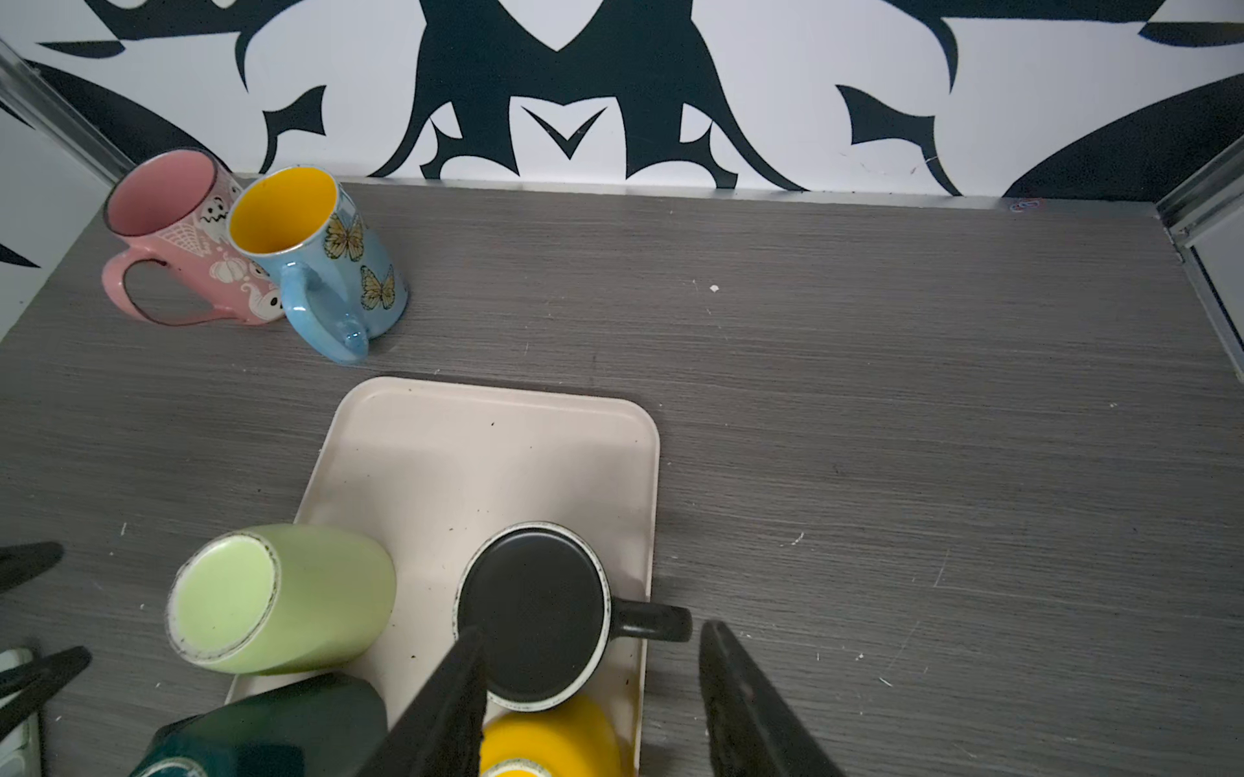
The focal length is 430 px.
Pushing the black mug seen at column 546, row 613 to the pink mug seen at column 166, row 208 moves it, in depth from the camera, farther
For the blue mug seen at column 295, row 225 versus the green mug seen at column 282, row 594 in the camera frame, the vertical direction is up.
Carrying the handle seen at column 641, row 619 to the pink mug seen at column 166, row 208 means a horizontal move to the left in the frame.
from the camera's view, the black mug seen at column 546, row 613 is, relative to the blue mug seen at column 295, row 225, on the right.
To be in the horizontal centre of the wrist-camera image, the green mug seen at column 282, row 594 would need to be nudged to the right.
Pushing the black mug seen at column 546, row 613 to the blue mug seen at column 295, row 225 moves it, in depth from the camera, farther
